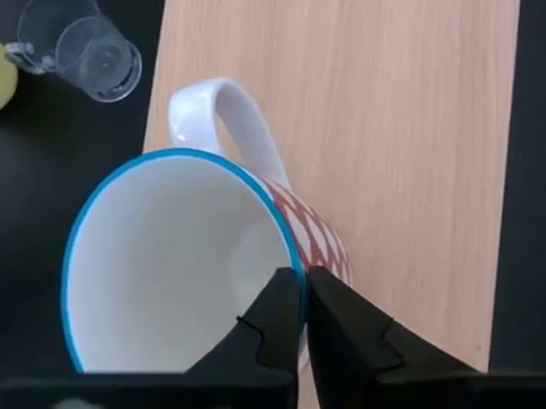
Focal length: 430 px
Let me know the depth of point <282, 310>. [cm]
7.8 centimeters
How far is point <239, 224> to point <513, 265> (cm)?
30.2 centimeters
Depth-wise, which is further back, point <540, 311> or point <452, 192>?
point <540, 311>
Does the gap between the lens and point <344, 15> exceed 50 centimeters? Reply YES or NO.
NO
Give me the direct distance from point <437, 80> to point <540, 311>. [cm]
23.0 centimeters
